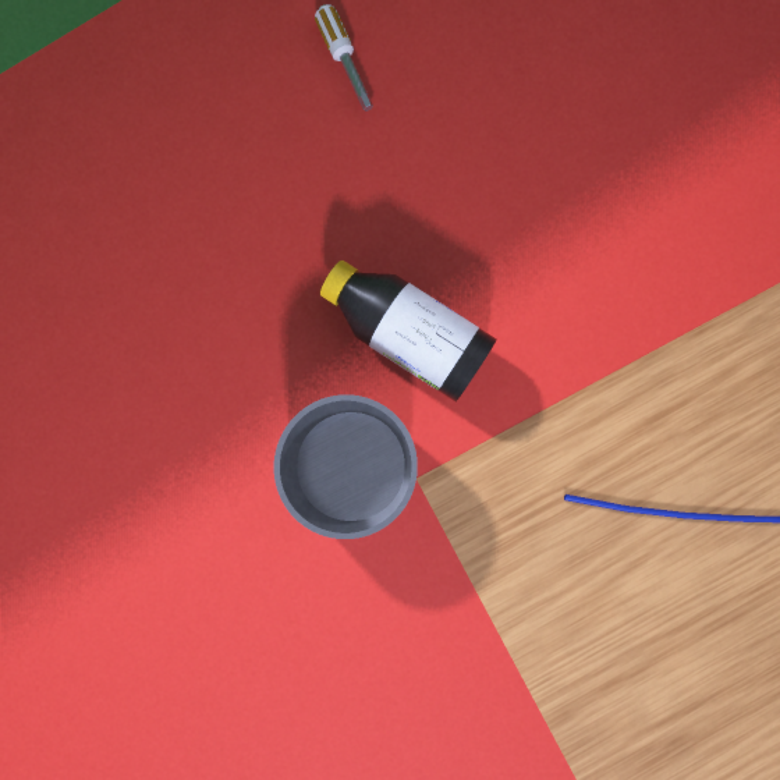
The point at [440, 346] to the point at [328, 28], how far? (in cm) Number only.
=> 26.8
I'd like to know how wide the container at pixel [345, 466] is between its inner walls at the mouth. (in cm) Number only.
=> 8.4
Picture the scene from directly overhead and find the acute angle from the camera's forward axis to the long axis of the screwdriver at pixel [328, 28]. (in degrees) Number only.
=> 25
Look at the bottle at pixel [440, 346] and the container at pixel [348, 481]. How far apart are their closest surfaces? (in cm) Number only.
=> 3.4
